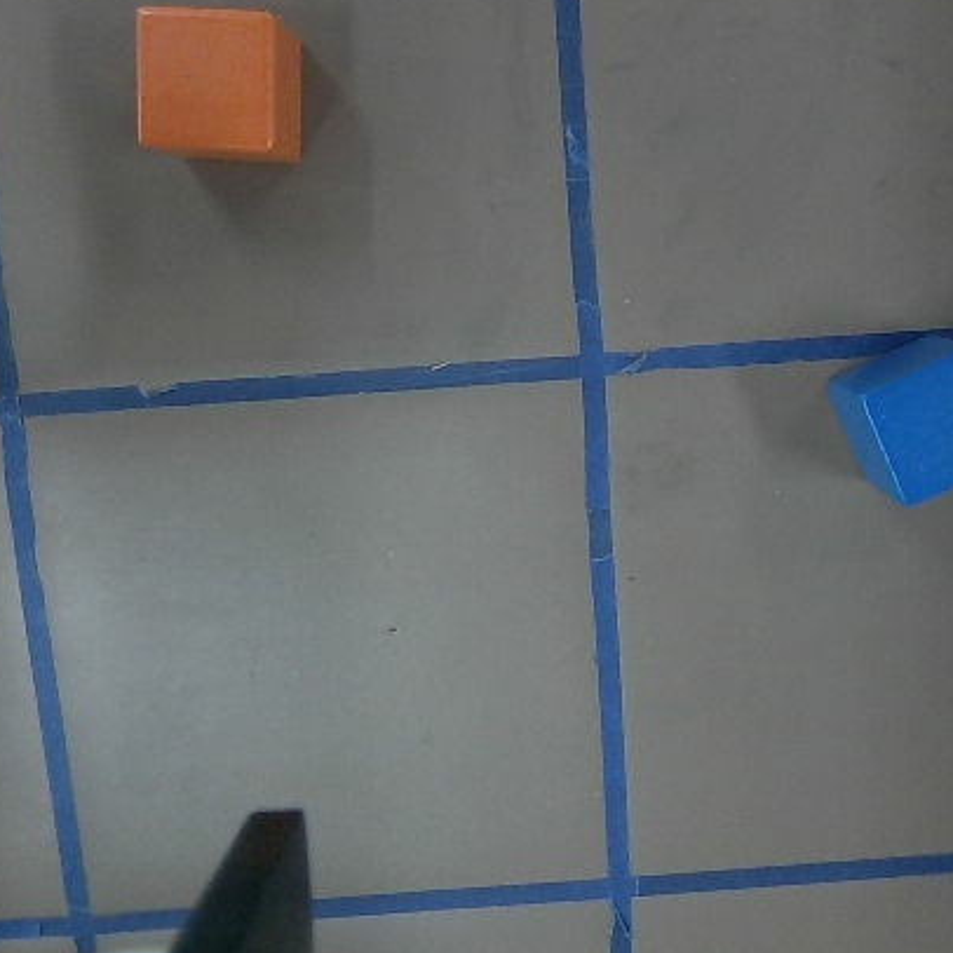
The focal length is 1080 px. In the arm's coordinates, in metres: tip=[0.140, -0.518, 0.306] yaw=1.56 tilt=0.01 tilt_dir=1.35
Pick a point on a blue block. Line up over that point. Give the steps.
Blue block: at (926, 421)
Going straight down, the gripper lands at: (578, 501)
Gap right in the image: about 0.131 m
Gap up in the image: about 0.036 m
Image right, in the arm's axes = (cos(yaw), sin(yaw)) = (cos(1.56), sin(1.56)) = (0.011, 1.000)
Image up, in the arm's axes = (-sin(yaw), cos(yaw)) = (-1.000, 0.011)
Move = gap right * image right + gap up * image up = 0.131 * (0.011, 1.000) + 0.036 * (-1.000, 0.011) = (-0.035, 0.131) m
Goal = tip + move = (0.140, -0.518) + (-0.035, 0.131) = (0.105, -0.387) m
Distance to move = sqrt((-0.035)^2 + 0.131^2) = 0.136 m
Already lined up (within 0.02 m)? 0.136 >= 0.02, so no
